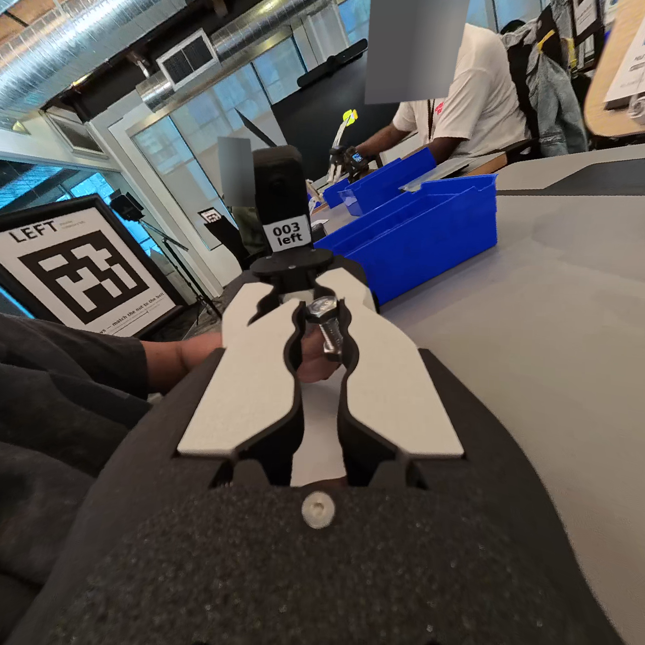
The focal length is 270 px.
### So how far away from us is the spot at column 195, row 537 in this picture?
5 centimetres

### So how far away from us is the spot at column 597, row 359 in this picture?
21 centimetres

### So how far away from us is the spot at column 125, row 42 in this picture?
249 centimetres

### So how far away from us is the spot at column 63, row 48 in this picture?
228 centimetres

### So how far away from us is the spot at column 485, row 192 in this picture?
38 centimetres

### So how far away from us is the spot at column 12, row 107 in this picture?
249 centimetres

